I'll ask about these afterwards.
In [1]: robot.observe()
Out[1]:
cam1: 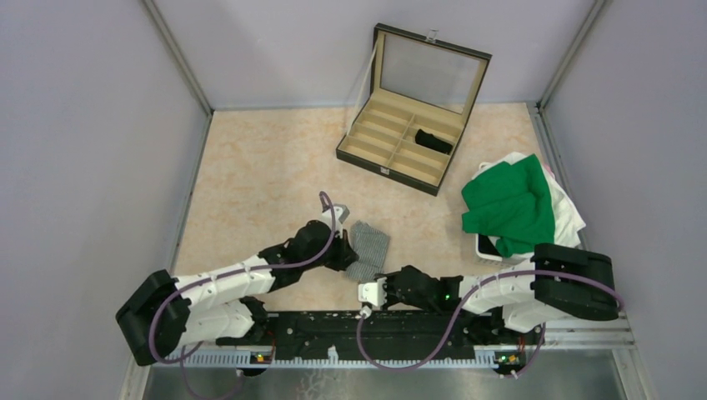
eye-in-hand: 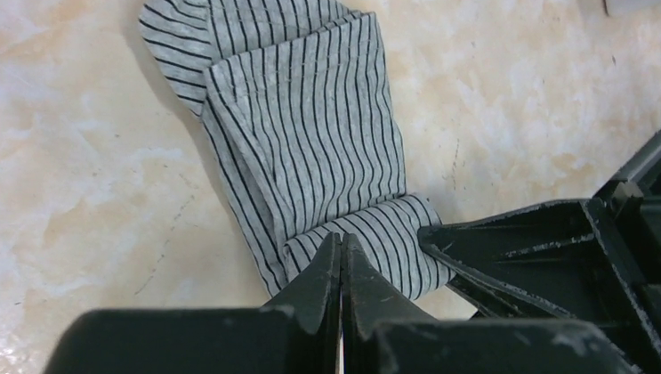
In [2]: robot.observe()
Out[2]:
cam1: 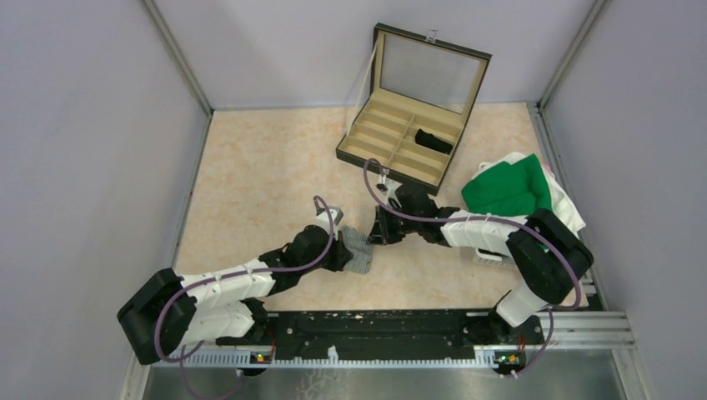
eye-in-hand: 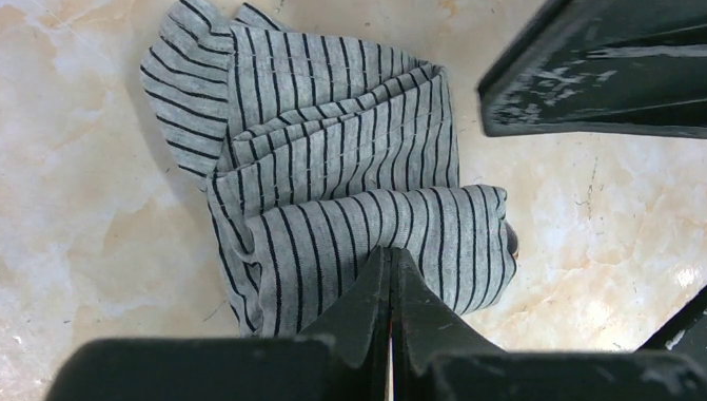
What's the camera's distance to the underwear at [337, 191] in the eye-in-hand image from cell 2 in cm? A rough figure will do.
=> 16cm
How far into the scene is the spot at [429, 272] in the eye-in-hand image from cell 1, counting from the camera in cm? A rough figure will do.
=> 20cm
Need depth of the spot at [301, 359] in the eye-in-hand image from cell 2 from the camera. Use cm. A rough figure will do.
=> 4cm
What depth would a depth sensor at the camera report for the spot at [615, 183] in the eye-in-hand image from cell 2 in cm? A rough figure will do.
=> 23cm
